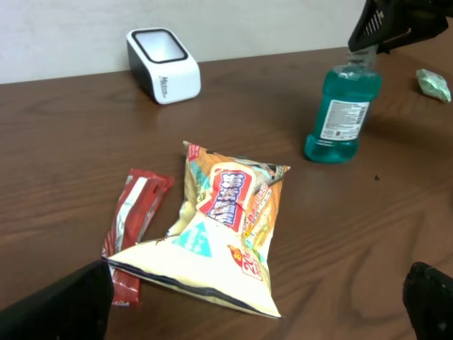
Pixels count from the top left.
Q: What's the approach distance from the fingertips to the bottle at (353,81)?
A: ~298 millimetres
Q: Looking at the gripper, is the bottle off to its left or its right?
A: right
Q: what is distance of the packet at (207,261) to the camera
A: ~241 millimetres
Q: wrist camera vertical offset from the tool axis to the bottle
A: up: 8 millimetres
Q: Compute the lateral displacement of the packet at (207,261) from the center of the fingertips.
A: left: 38 millimetres
